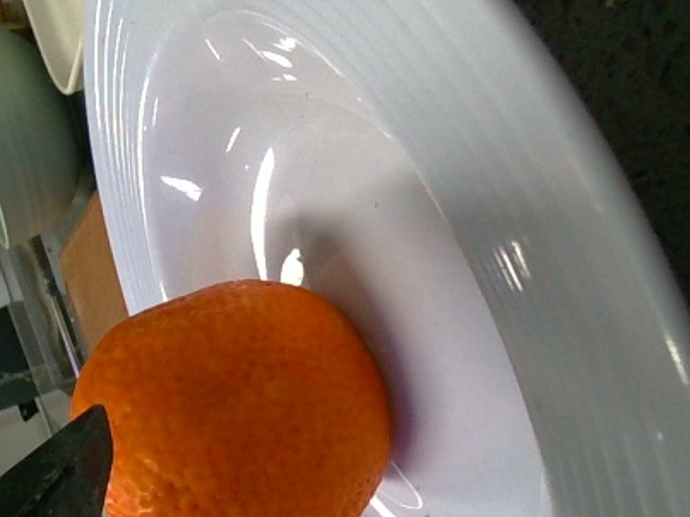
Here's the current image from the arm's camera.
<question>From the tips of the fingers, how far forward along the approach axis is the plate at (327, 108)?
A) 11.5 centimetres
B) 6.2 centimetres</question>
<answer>B) 6.2 centimetres</answer>
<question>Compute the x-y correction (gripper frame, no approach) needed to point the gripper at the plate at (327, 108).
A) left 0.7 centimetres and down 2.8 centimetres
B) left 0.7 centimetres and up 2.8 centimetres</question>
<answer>B) left 0.7 centimetres and up 2.8 centimetres</answer>
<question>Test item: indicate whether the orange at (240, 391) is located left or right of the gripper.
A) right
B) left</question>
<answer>B) left</answer>
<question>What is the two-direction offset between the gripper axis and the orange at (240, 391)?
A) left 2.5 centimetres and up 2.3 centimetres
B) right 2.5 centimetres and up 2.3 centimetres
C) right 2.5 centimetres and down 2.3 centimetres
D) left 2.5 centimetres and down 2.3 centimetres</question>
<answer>D) left 2.5 centimetres and down 2.3 centimetres</answer>
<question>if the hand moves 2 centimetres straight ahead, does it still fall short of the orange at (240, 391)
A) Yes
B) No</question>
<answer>A) Yes</answer>
